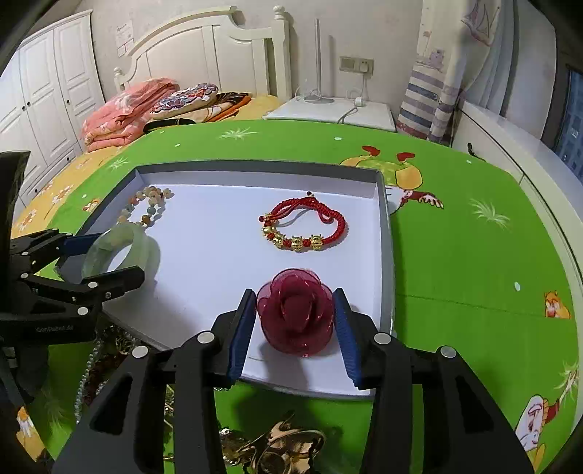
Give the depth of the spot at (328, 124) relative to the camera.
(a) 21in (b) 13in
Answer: b
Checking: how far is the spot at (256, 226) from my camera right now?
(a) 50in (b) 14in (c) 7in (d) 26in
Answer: c
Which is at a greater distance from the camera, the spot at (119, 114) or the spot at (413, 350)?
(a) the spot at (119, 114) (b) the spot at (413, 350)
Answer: a
